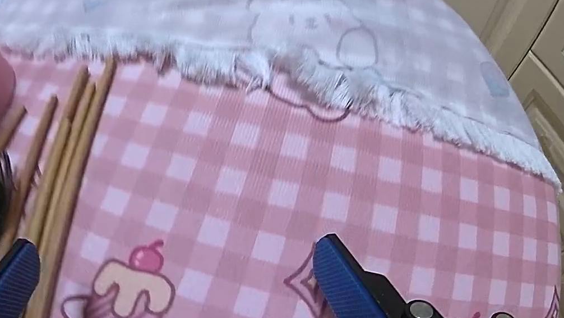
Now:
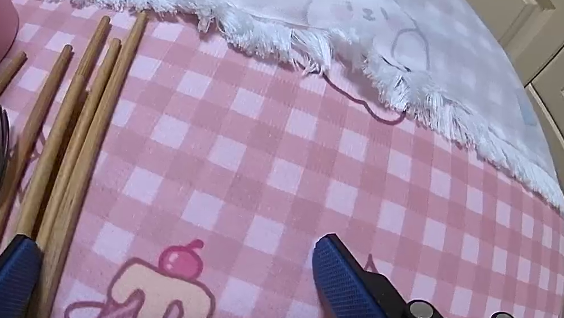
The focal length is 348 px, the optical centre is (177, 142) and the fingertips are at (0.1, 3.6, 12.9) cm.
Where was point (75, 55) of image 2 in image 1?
[60, 102]
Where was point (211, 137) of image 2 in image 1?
[168, 156]
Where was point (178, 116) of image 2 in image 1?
[141, 141]
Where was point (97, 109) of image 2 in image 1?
[79, 142]
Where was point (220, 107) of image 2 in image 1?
[175, 130]
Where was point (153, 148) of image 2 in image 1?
[122, 170]
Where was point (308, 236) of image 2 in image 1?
[252, 230]
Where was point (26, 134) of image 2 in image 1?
[26, 169]
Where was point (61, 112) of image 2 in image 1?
[54, 151]
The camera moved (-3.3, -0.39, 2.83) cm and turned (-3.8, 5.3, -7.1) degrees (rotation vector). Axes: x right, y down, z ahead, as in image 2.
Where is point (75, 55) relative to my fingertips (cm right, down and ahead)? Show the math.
In image 1: (60, 102)
Lens distortion: small
With the camera's turn undone = (60, 102) rotated by (3.8, -5.3, 7.1) degrees = (29, 60)
Shift in x = 29 − 75 = -46 px
Pixels from centre = 29 − 177 = -148 px
Depth = (focal length × move right − pixels from centre × move ahead) / shift = (348 × (-3.3) − (-148) × 2.83) / (-46) = (-1148.4 − (-418.84)) / (-46) = -729.56 / (-46) = 15.9 cm
Right of the camera ≈ -4.9 cm
Down from the camera ≈ -4.2 cm
Offset = (right, down, depth) − fingertips = (-4.9, -4.2, 15.9) − (0.1, 3.6, 12.9) = (-5.0, -7.8, 3.0) cm
If I closed now, would that point be between the fingertips? no
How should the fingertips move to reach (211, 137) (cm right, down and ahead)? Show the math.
In image 1: (168, 156)
Lens distortion: small
With the camera's turn undone = (168, 156) rotated by (3.8, -5.3, 7.1) degrees = (135, 130)
Shift in x = 135 − 211 = -76 px
Pixels from centre = 135 − 177 = -42 px
Depth = (focal length × move right − pixels from centre × move ahead) / shift = (348 × (-3.3) − (-42) × 2.83) / (-76) = (-1148.4 − (-118.86)) / (-76) = -1029.54 / (-76) = 13.5 cm
Right of the camera = (x − centre x) × depth / focal length = (211 − 177) × 13.5 / 348 = 1.3 cm
Down from the camera = (y − centre y) × depth / focal length = (137 − 142) × 13.5 / 348 = -0.2 cm
Offset = (right, down, depth) − fingertips = (1.3, -0.2, 13.5) − (0.1, 3.6, 12.9) = (1.2, -3.8, 0.6) cm
If I closed now, would that point be between the fingertips? no
